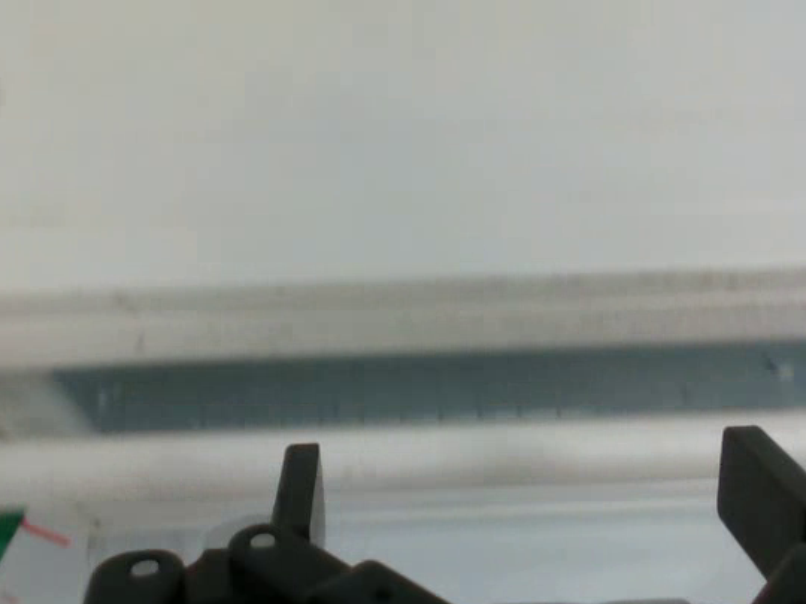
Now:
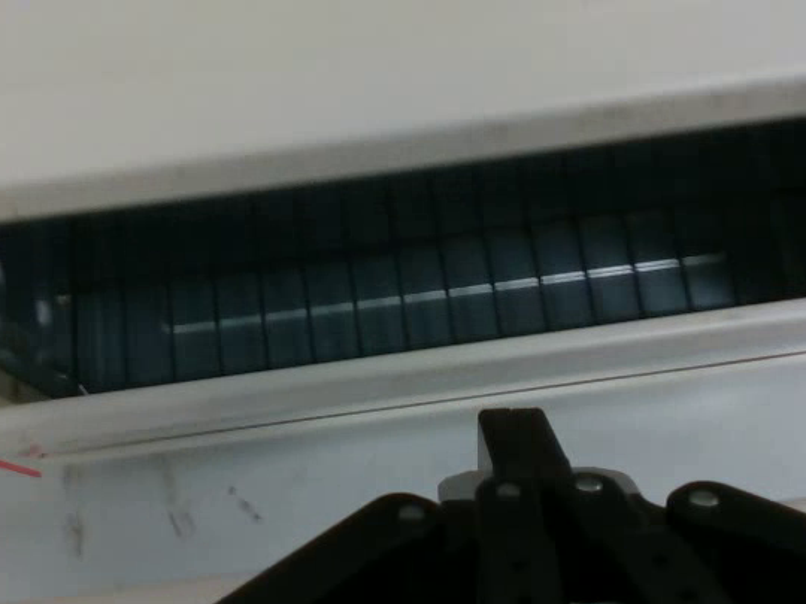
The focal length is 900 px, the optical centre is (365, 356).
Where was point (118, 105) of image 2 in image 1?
[246, 248]
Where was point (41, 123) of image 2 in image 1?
[190, 255]
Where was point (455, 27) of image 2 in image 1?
[483, 221]
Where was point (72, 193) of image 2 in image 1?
[205, 305]
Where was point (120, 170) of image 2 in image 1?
[242, 293]
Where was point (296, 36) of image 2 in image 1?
[373, 215]
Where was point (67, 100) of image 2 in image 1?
[210, 242]
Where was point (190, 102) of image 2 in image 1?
[296, 251]
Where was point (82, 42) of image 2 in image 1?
[224, 203]
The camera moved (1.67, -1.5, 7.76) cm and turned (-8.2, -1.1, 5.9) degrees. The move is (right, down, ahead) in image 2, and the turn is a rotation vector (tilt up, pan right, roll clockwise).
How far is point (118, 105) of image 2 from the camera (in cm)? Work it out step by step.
In image 1: (246, 248)
Lens distortion: small
Corrected for the turn = (246, 248) rotated by (8.2, 1.1, -5.9) degrees = (243, 127)
Disparity in x = 243 − 118 = 125 px
Pixels from centre = 243 − 365 = -122 px
Depth = (focal length × move right − pixels from centre × move ahead) ÷ disparity = (900 × 1.67 − (-122) × 7.76) ÷ 125 = (1503 − (-946.72)) ÷ 125 = 2449.72 ÷ 125 = 19.6 cm
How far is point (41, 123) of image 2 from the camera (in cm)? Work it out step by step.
In image 1: (190, 255)
Lens distortion: small
Corrected for the turn = (190, 255) rotated by (8.2, 1.1, -5.9) degrees = (187, 141)
Disparity in x = 187 − 41 = 146 px
Pixels from centre = 187 − 365 = -178 px
Depth = (focal length × move right − pixels from centre × move ahead) ÷ disparity = (900 × 1.67 − (-178) × 7.76) ÷ 146 = (1503 − (-1381.28)) ÷ 146 = 2884.28 ÷ 146 = 19.8 cm
